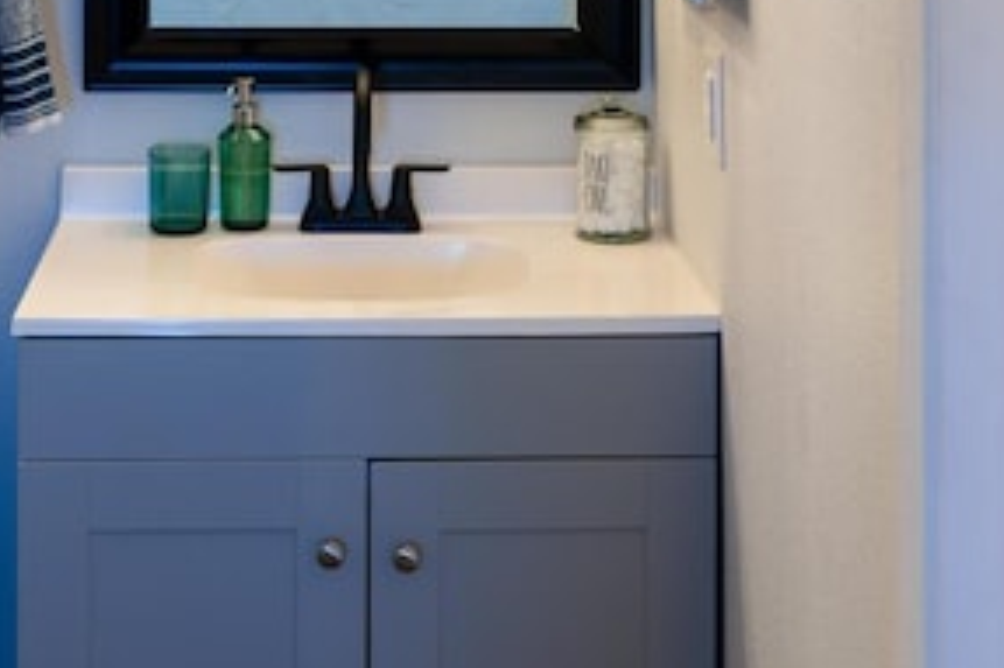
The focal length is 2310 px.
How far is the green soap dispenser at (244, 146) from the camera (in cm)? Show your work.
Edges: (244, 77), (244, 233)
Real size ≈ 20.6 cm
Apparent size = 233 - 77 = 156 px
Distance from the camera = focal length * real size / apparent size = 2310 * 20.6 / 156 = 305.0 cm
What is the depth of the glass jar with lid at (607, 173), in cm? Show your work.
Edges: (611, 100), (613, 245)
Real size ≈ 18.9 cm
Apparent size = sqrt((613 - 611)^2 + (245 - 100)^2) = 145 px
Distance from the camera = focal length * real size / apparent size = 2310 * 18.9 / 145 = 301.1 cm
